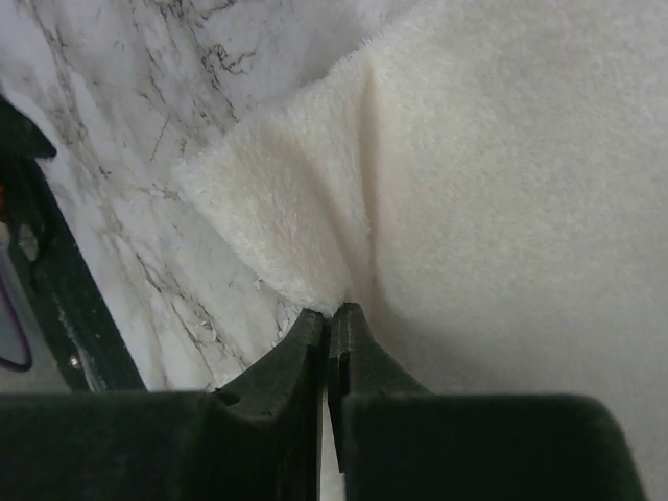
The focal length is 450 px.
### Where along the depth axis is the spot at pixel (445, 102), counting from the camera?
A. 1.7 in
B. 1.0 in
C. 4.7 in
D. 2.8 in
C

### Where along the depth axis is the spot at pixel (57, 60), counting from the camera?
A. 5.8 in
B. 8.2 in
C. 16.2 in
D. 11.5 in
D

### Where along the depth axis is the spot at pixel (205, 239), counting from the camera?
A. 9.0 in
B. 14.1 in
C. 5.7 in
A

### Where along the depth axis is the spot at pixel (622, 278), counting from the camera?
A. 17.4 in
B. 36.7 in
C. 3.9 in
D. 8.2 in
C

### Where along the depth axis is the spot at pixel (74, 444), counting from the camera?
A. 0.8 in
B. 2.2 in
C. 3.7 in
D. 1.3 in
D

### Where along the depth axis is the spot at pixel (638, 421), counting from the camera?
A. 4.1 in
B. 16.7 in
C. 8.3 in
A

